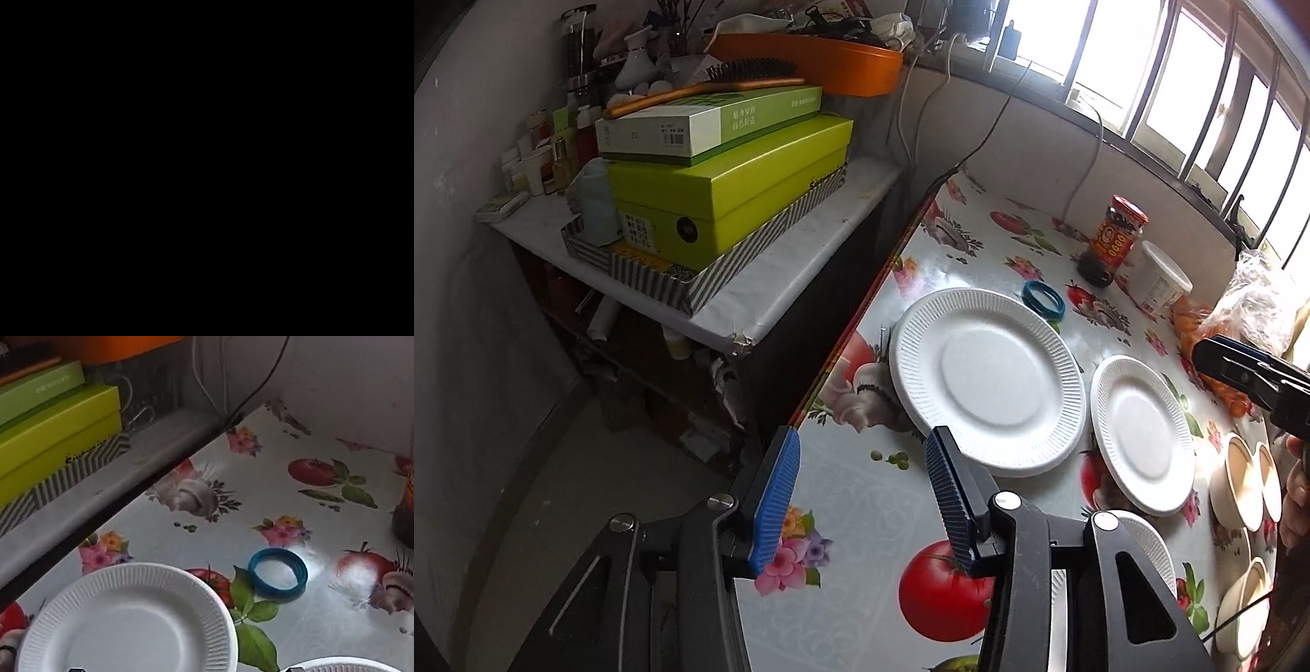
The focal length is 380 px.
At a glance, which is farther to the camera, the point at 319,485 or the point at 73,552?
the point at 319,485

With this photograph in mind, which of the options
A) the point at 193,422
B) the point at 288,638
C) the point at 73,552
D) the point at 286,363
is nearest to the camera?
the point at 288,638

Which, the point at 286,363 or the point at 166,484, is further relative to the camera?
the point at 286,363

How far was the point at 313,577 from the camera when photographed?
1.111 ft

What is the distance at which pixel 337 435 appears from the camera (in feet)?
1.846

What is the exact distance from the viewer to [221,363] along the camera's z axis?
1.946 feet

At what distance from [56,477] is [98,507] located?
69 millimetres

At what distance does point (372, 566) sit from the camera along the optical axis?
1.137ft

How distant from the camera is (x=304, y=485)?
46.4 centimetres

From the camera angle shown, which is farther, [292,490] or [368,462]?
[368,462]

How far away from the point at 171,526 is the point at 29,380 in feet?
0.867

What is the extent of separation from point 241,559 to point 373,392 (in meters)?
0.321

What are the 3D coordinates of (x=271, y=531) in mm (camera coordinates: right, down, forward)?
(67, 28, 391)

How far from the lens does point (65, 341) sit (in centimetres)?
47.6

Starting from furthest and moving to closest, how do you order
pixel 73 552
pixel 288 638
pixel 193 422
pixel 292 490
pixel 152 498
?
pixel 193 422 → pixel 292 490 → pixel 152 498 → pixel 73 552 → pixel 288 638

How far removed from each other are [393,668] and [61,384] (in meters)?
0.493

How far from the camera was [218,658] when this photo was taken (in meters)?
0.256

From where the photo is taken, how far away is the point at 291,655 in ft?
0.897

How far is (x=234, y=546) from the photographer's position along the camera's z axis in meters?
0.376

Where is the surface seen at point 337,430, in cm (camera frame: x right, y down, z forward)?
(19.9, -11.8, 55.7)

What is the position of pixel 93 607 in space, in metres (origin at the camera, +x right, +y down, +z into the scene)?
(-0.100, 0.089, 0.315)

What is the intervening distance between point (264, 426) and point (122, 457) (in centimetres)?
21.2

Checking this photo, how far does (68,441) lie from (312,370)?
13.89 inches
